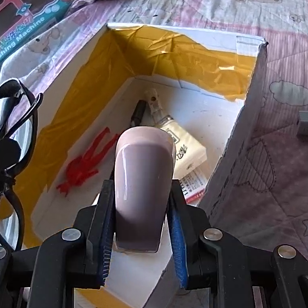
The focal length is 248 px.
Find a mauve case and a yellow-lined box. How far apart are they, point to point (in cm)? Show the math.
Mauve case: pixel (143, 182), depth ≈ 9.4 cm
Yellow-lined box: pixel (247, 114), depth ≈ 20.4 cm
Difference in the image plane ≈ 9.8 cm
Depth difference = 20.4 − 9.4 = 11.0 cm
Distance = √(difference in the image plane² + depth difference²) = √(9.8² + 11.0²) = 14.7 cm
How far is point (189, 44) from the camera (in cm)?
29.3
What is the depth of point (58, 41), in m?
0.59
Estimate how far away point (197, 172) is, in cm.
28.0
